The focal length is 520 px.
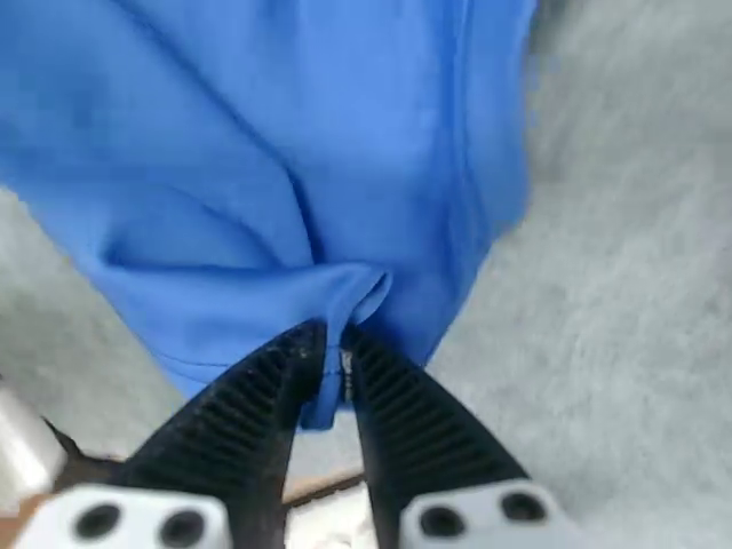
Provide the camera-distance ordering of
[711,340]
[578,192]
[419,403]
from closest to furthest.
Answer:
[419,403] < [578,192] < [711,340]

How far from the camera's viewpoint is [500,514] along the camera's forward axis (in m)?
0.075

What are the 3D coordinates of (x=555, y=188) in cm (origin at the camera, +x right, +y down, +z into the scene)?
(6.2, -2.6, 16.6)

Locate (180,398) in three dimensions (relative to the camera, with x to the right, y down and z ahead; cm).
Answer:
(-8.0, 5.8, 23.2)

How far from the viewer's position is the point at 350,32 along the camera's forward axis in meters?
0.131

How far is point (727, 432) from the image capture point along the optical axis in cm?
22.8

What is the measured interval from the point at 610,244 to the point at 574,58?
64 millimetres

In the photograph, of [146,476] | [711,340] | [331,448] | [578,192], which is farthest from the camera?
[331,448]

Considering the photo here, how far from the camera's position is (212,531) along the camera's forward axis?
72mm

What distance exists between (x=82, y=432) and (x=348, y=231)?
183 mm

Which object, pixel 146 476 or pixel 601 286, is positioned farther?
pixel 601 286

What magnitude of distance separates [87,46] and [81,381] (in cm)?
15.1

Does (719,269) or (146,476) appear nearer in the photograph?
(146,476)

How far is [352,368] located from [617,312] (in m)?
0.120

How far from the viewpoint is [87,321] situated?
208 millimetres

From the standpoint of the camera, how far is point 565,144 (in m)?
0.158

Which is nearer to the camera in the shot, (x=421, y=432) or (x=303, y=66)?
(x=421, y=432)

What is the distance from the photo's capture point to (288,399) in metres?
0.108

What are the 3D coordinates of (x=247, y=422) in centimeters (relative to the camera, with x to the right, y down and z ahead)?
(-2.1, 2.9, 9.6)

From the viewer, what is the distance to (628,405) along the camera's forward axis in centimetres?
22.1

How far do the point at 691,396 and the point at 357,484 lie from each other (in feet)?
0.513

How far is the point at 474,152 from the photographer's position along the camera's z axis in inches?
5.62

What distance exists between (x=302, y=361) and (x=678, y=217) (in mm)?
134
